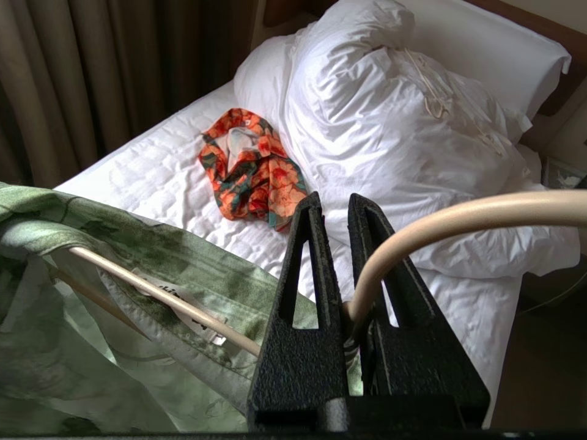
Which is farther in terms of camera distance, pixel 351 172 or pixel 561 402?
pixel 561 402

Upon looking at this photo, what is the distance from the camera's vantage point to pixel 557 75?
48.44 inches

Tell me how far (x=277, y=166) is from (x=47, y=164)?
1.143 m

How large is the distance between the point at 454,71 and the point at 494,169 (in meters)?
0.436

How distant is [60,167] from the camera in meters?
1.707

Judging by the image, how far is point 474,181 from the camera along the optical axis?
1.010 meters

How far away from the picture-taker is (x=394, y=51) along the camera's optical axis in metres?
1.090

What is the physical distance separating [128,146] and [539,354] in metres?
1.874

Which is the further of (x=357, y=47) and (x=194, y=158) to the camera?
(x=194, y=158)

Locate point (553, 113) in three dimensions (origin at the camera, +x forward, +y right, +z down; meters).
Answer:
(1.379, 0.937, -0.386)

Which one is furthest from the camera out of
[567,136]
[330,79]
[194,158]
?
[567,136]

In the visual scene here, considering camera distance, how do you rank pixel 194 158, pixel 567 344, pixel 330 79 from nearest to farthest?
pixel 330 79
pixel 194 158
pixel 567 344

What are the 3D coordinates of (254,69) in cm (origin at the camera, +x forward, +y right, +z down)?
(131.2, -13.2, -50.2)

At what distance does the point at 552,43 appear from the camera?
1.190 m

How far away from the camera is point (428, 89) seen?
102.6 cm

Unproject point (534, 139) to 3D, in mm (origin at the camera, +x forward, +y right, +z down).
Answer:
(1591, 998, -337)

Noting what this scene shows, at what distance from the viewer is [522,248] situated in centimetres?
103.6

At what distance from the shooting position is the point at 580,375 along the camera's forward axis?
168.5cm

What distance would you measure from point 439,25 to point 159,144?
38.24 inches

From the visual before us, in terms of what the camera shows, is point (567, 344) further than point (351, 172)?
Yes

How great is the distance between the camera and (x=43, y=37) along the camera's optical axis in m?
1.467

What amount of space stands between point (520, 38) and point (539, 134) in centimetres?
52.6

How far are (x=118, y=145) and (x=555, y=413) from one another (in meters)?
2.237
